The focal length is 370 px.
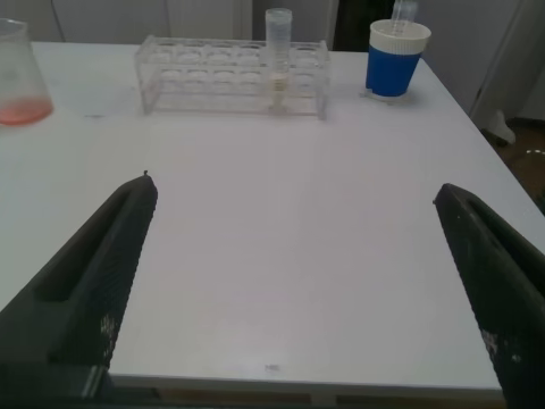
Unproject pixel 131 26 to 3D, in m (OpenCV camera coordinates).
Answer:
(-0.509, -0.639, 1.313)

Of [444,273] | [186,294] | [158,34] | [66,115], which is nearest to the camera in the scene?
[186,294]

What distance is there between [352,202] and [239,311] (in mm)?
160

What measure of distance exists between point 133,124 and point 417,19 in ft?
4.505

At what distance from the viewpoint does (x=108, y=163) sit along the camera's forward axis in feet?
1.301

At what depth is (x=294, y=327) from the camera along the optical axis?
10.30 inches

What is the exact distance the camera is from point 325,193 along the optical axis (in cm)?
36.9

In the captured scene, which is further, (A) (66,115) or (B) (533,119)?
(B) (533,119)

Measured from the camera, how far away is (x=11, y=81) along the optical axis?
414mm

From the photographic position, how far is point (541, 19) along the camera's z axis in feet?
4.753

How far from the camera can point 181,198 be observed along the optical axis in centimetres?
35.8

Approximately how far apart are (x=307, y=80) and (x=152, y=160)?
217mm

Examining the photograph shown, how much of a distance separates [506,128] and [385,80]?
1518 mm

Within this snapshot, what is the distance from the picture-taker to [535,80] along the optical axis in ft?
5.703

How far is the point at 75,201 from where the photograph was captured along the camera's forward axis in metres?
0.349

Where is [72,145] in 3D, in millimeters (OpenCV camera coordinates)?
(-231, -67, 418)

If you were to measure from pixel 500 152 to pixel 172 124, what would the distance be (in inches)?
66.17

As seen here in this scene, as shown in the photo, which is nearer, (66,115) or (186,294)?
(186,294)

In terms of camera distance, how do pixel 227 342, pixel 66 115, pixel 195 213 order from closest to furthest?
pixel 227 342 < pixel 195 213 < pixel 66 115

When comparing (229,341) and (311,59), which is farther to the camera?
(311,59)

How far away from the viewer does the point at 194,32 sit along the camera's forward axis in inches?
47.82

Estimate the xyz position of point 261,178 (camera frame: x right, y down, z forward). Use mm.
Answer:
(-12, -27, 385)

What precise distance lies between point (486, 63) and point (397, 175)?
1404 mm
